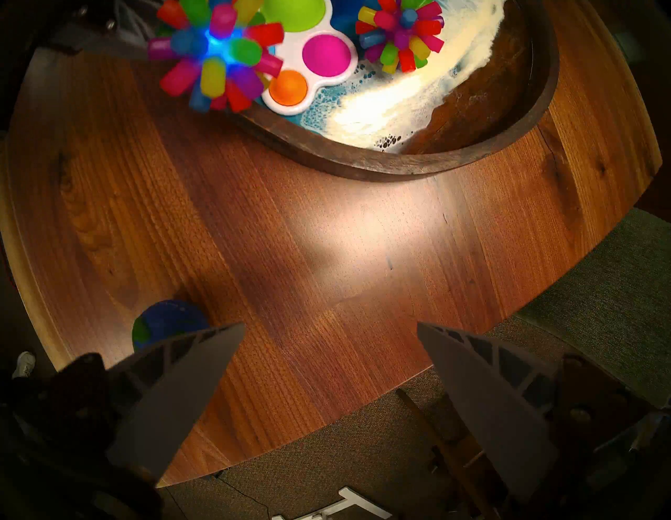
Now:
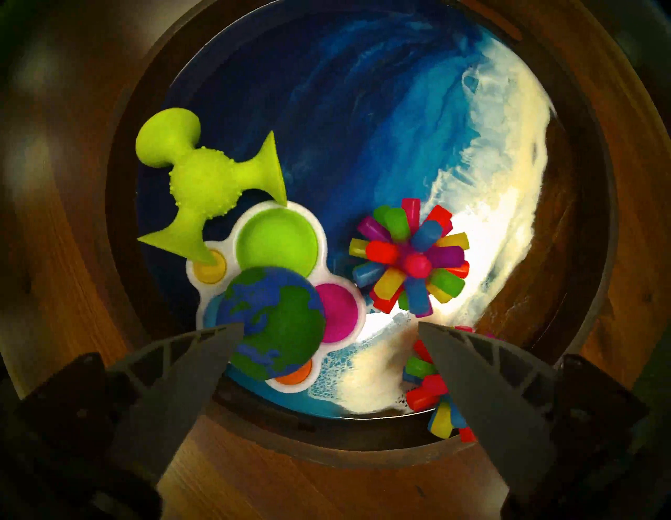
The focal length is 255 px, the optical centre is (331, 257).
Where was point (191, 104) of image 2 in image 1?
out of view
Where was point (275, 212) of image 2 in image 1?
out of view
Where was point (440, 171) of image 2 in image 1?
out of view
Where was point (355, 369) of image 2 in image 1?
[343, 108]
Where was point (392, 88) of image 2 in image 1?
out of view
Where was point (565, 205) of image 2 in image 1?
[517, 48]
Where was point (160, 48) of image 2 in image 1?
out of view
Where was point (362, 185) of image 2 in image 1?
out of view
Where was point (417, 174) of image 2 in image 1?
out of view
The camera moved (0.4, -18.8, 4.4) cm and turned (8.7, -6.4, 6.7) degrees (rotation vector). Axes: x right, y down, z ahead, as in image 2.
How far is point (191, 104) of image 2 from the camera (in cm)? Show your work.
Same point in image 1: out of view, so can't triangulate
Depth by eye ~ 19.9 cm
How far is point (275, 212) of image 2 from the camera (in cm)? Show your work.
Same point in image 1: out of view, so can't triangulate
Depth by eye ~ 18.3 cm
